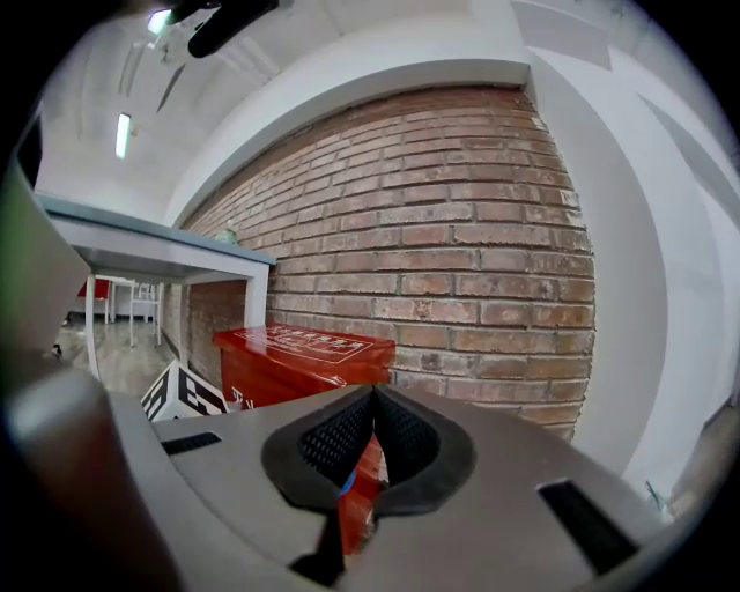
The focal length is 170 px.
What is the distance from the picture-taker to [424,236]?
39.6 centimetres

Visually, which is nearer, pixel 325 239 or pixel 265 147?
pixel 325 239

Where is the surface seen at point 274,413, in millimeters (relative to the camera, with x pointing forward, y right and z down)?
(67, -46, 55)

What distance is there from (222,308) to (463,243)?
1.018 m

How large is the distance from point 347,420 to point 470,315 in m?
0.349

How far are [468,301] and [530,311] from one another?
0.459 feet

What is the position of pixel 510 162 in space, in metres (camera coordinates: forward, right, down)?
(0.324, 0.367, -0.359)

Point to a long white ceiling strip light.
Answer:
[123,135]

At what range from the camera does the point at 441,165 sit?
39.5 cm

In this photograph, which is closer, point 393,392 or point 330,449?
point 330,449

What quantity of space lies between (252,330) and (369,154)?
24.49 inches

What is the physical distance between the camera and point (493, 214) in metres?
0.341

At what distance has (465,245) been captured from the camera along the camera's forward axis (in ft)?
1.187

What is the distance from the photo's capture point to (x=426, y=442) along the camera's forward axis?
6.1cm

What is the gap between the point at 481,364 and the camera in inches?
12.91

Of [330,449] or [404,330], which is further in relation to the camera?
[404,330]

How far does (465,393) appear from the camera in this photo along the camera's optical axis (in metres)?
0.333

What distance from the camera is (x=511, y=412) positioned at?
0.289 m
